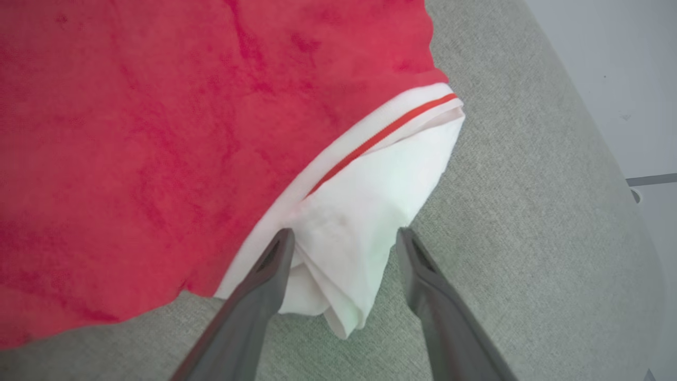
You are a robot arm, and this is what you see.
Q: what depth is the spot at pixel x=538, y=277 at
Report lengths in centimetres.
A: Maybe 17.8 centimetres.
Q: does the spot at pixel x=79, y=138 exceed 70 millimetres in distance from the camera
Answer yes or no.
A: Yes
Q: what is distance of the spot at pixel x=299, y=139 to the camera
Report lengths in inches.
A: Depth: 4.8 inches.
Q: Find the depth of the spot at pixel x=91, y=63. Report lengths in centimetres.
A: 10.2 centimetres.
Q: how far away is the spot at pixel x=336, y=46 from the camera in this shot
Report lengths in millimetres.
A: 124 millimetres, roughly.
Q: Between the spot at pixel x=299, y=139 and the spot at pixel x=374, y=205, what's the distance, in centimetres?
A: Around 4.7 centimetres.
